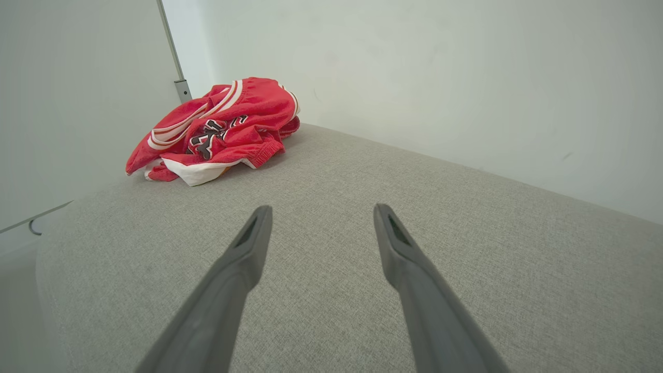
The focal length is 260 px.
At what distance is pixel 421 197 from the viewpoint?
0.923ft

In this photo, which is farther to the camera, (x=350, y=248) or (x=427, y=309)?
(x=350, y=248)

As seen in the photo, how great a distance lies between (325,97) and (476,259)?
60.9 cm

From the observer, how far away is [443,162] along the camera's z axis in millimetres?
347

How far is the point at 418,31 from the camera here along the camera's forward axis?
1.569 feet

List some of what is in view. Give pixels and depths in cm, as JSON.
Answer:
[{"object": "garment", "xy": [222, 129], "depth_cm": 36.4}]

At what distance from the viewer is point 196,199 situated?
32.0cm

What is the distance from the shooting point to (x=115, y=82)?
0.786m

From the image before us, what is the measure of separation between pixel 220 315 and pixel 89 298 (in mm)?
265

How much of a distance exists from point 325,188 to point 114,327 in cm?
23.6

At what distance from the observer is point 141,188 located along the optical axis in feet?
1.211

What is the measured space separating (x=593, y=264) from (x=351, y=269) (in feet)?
0.643

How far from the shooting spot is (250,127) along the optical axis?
349 millimetres

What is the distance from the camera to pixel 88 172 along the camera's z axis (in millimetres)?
809

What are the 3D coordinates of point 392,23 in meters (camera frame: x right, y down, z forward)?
(0.121, -0.368, 0.501)

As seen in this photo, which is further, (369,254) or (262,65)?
(262,65)

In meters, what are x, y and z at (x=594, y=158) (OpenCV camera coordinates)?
(0.427, -0.077, 0.393)

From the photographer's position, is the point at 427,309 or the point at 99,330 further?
the point at 99,330
